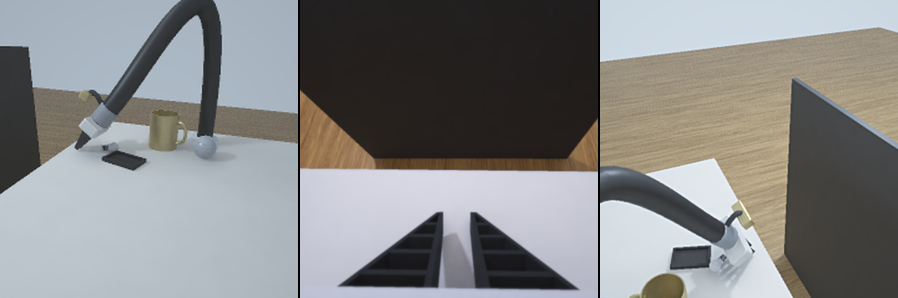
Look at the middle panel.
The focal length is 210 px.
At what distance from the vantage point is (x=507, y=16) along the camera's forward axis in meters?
0.366

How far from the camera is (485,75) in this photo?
49.0 cm

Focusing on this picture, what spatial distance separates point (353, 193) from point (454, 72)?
1.306 feet

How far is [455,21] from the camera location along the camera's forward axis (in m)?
0.381

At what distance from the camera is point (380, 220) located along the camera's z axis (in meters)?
0.145

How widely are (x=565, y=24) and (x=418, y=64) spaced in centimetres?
29.5

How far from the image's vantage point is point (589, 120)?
61.1cm

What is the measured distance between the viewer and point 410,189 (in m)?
0.152

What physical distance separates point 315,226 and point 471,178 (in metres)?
0.112

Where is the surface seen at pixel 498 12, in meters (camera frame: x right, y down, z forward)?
(0.085, -0.235, 0.360)

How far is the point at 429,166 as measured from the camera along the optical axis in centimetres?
91.3

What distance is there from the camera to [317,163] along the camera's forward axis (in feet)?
3.302

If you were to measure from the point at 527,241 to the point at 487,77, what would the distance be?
0.431m

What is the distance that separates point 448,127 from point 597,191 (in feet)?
1.905

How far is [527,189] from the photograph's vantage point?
139 mm

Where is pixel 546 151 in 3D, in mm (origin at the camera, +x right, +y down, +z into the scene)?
(361, 7, 793)

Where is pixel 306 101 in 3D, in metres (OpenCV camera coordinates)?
(-0.804, -0.272, 1.217)
